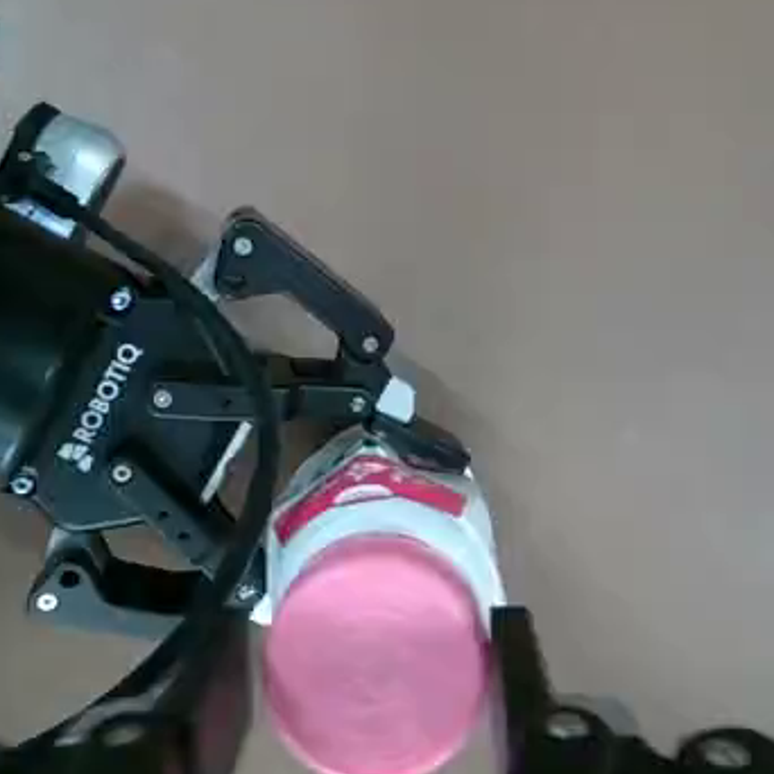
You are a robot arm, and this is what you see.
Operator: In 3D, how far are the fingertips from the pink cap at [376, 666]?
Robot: 0.2 inches
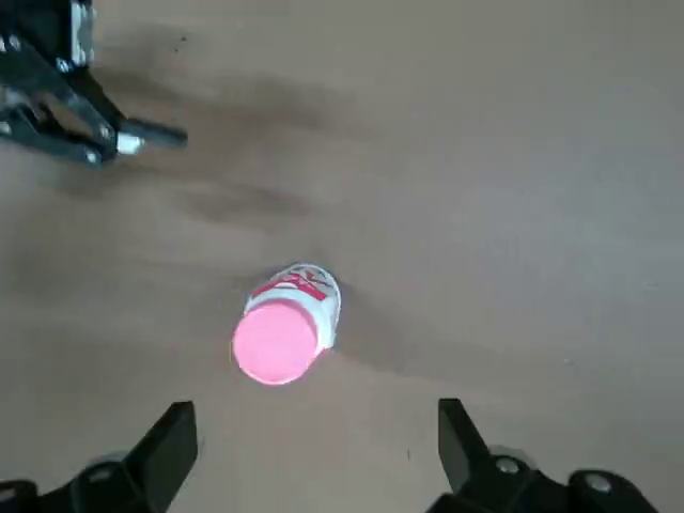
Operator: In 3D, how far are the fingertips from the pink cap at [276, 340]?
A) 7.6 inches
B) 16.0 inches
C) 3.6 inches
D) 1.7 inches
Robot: D)
